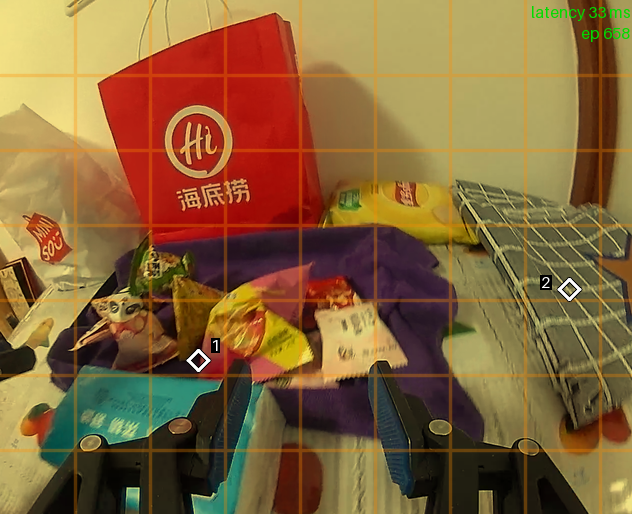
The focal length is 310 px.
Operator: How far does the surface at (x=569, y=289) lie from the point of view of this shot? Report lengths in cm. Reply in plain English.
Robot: Looking through the camera, the surface at (x=569, y=289) is about 22.0 centimetres away.
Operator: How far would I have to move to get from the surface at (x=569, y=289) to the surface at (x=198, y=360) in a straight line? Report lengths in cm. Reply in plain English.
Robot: The straight-line distance between the surface at (x=569, y=289) and the surface at (x=198, y=360) is 34.7 centimetres.
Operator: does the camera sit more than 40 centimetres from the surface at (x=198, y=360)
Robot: No
